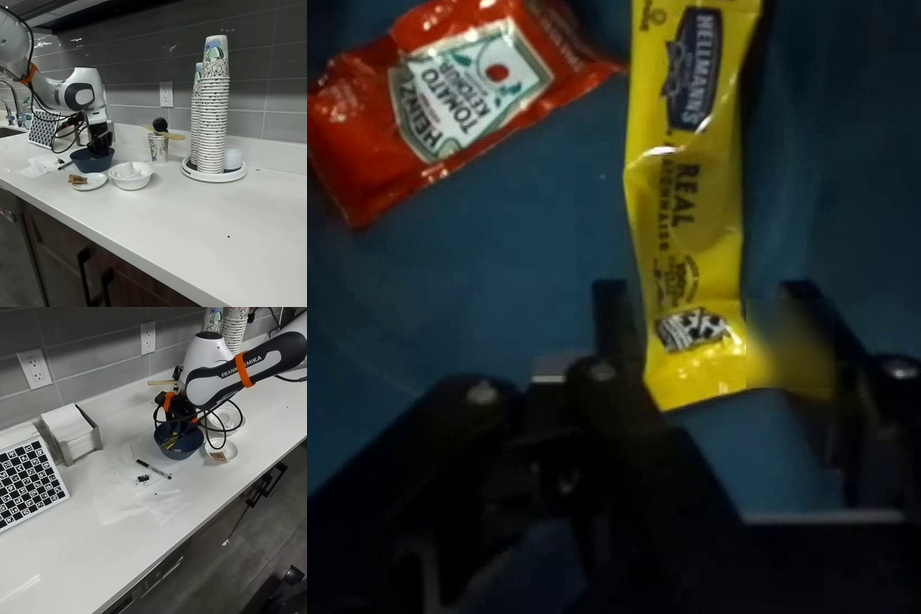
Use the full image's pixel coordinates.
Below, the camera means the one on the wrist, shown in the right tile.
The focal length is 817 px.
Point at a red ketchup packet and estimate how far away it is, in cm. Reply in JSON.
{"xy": [450, 87], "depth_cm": 16.9}
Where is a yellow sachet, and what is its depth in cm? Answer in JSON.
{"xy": [688, 154], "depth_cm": 17.9}
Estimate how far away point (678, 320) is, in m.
0.190
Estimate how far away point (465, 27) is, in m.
0.163
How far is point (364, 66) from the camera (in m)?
0.162
